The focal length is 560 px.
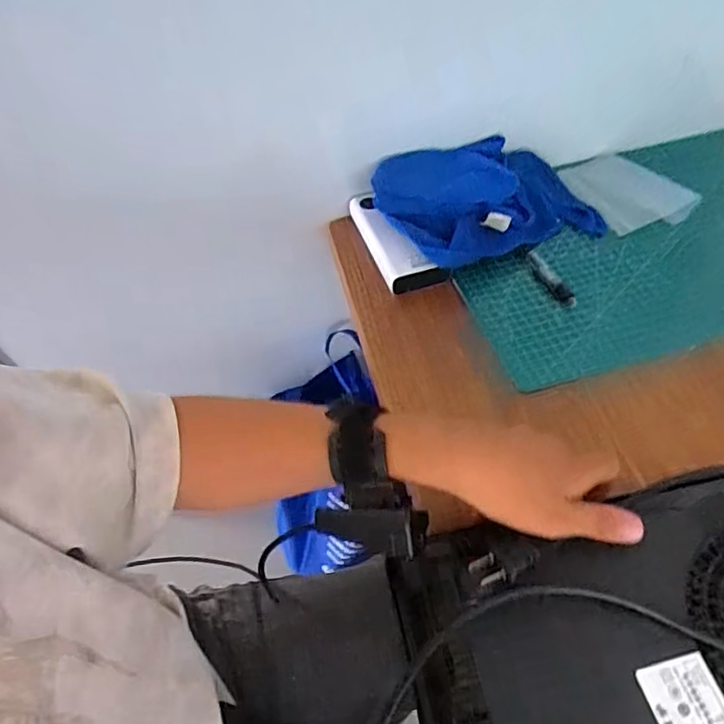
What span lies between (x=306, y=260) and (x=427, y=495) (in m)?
0.439

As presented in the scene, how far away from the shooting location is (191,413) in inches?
15.26

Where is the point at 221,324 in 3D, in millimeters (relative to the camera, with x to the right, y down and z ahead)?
(-206, -56, 823)

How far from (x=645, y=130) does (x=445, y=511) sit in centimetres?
61.0

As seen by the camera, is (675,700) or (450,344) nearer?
(675,700)

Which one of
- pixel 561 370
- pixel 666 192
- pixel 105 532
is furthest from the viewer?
pixel 666 192

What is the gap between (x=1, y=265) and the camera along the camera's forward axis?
0.749 meters

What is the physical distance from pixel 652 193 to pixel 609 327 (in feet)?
0.667

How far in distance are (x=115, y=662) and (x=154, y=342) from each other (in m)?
0.592

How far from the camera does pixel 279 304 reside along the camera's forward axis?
802 mm

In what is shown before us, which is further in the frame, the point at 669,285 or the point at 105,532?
the point at 669,285

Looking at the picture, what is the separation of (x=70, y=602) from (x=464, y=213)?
1.569ft

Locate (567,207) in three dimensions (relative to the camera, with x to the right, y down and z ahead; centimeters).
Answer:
(23.0, -17.4, 62.9)

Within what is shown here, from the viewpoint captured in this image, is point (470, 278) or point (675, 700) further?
point (470, 278)

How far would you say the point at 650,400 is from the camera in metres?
0.480

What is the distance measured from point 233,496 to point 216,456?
0.031 metres

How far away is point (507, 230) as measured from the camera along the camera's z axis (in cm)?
58.1

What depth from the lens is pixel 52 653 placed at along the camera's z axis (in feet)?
0.881

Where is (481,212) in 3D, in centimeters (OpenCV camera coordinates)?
(12.4, -15.5, 58.1)

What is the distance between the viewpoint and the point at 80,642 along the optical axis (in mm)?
287

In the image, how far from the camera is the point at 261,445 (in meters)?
0.382

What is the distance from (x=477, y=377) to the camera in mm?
536

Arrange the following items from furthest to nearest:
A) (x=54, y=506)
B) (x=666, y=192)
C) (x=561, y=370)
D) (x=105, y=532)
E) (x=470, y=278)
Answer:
(x=666, y=192) > (x=470, y=278) > (x=561, y=370) > (x=105, y=532) > (x=54, y=506)
